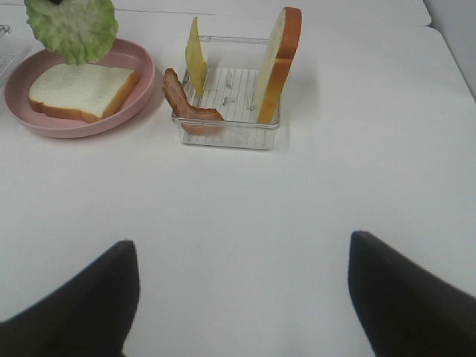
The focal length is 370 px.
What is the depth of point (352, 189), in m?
0.437
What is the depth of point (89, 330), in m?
0.084
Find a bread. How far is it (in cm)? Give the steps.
Position in the image: (86, 93)
Edge pixels: (31, 86), (126, 97)
Span in the image = sqrt((126 - 31)^2 + (97 - 86)^2) = 96 px
Real span: about 13.0 cm
Depth = focal length * real span / span in the image = 370 * 13.0 / 96 = 50.1 cm
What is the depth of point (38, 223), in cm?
40.6
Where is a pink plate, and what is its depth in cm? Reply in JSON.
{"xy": [128, 55], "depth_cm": 58.7}
